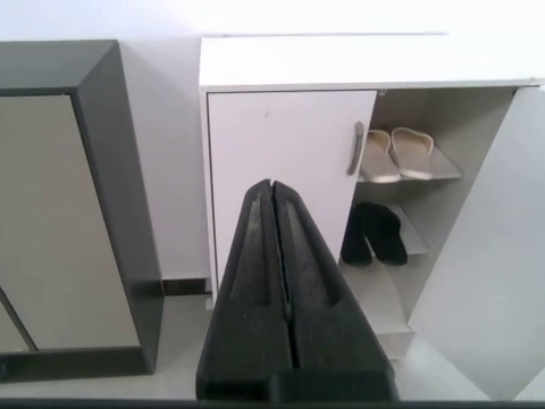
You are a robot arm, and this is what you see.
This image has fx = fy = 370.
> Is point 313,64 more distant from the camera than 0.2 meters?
Yes
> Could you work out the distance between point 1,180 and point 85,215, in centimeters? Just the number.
13.2
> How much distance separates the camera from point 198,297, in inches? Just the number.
44.4
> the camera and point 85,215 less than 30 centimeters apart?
No
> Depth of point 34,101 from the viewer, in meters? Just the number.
0.481
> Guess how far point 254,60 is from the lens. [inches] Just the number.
23.4
